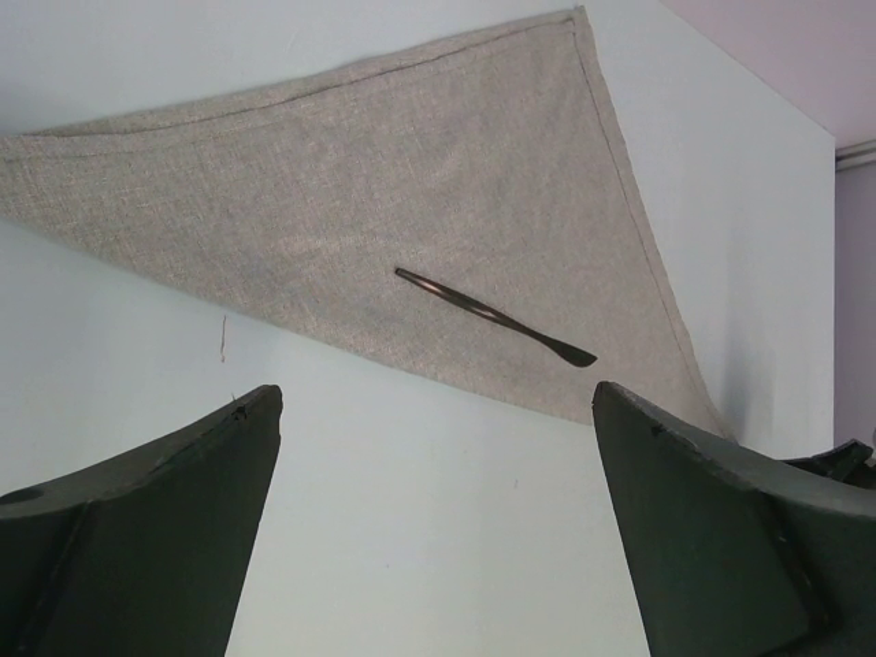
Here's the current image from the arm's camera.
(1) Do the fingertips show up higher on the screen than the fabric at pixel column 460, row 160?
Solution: no
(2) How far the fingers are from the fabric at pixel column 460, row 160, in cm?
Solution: around 27.8 centimeters
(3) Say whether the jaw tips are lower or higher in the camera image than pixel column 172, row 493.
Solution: higher
